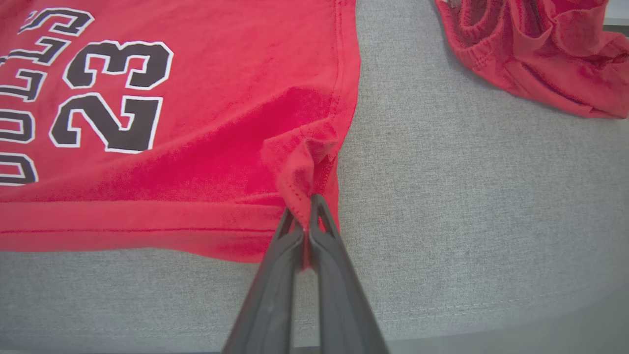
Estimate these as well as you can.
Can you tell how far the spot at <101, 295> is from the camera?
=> around 15.2 cm
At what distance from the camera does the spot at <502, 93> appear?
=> around 18.8 cm
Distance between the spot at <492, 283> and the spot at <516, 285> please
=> around 1.9 cm
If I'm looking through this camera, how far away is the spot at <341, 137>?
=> around 16.9 cm
